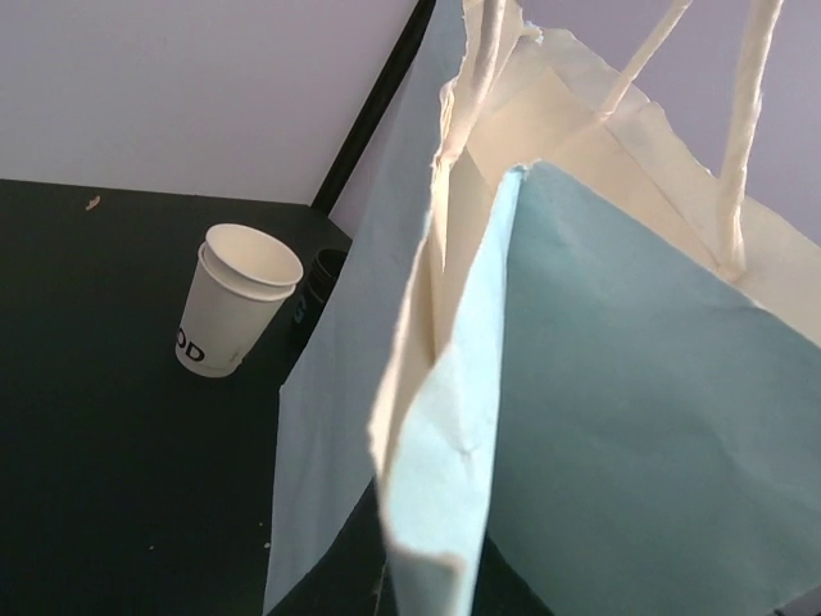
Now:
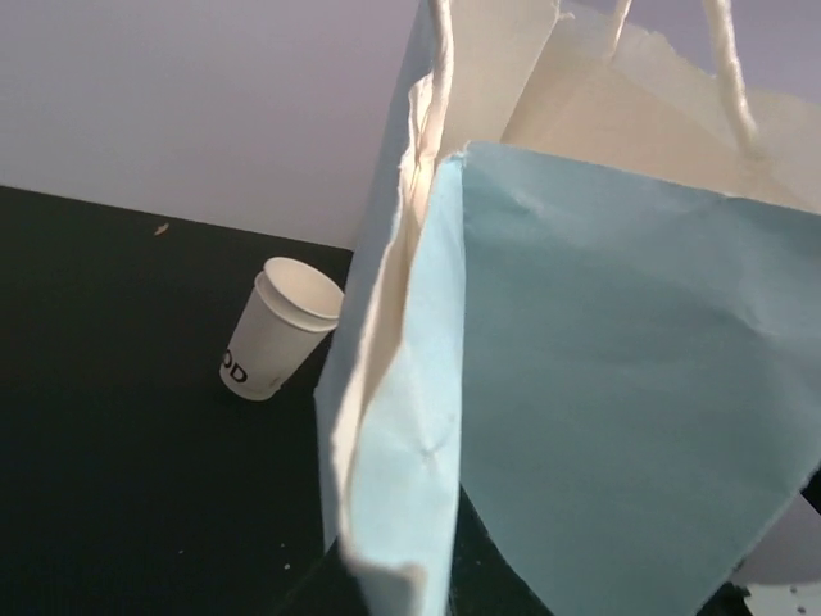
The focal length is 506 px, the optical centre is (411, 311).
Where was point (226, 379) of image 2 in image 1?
[182, 358]
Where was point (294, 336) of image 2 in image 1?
[249, 309]
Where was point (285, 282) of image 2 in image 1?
[232, 252]
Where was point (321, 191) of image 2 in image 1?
[263, 147]
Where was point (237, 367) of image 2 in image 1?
[193, 346]
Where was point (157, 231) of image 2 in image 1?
[88, 206]
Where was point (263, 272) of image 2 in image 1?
[206, 243]
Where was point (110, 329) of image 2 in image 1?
[45, 320]
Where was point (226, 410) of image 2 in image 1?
[185, 392]
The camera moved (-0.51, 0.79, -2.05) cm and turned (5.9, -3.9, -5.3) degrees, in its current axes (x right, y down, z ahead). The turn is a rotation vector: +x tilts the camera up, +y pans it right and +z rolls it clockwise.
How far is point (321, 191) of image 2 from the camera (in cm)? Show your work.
In image 1: (263, 147)
Lens distortion: small
Corrected for the turn = (263, 147) rotated by (-5.9, 3.9, 5.3) degrees = (316, 194)
Shift in x = 316 - 321 = -5 px, too small to triangulate
Depth by eye ≈ 86.7 cm
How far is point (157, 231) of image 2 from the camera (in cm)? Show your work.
In image 1: (88, 206)
Lens distortion: small
Corrected for the turn = (88, 206) rotated by (-5.9, 3.9, 5.3) degrees = (148, 236)
Shift in x = 148 - 157 = -9 px, too small to triangulate
Depth by eye ≈ 63.1 cm
